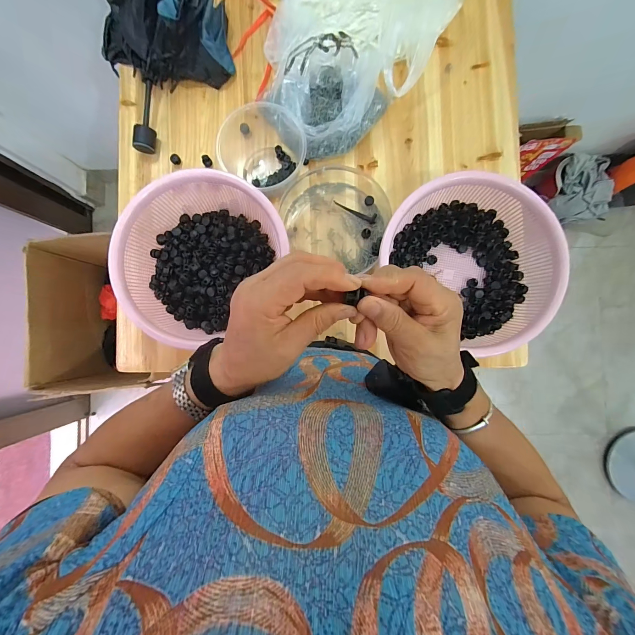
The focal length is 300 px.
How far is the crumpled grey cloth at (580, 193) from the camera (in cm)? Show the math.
Opposite edges: (579, 153), (579, 221)
Actual size ≈ 27.4 cm
Apparent size = 221 − 153 = 68 px
Depth = focal length × actual size ÷ apparent size = 300 × 27.4 ÷ 68 = 120.9 cm
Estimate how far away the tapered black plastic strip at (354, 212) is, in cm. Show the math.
Opposite edges: (333, 202), (376, 216)
Actual size ≈ 8.6 cm
Apparent size = √((376 − 333)² + (216 − 202)²) = 45 px
Depth = focal length × actual size ÷ apparent size = 300 × 8.6 ÷ 45 = 57.3 cm
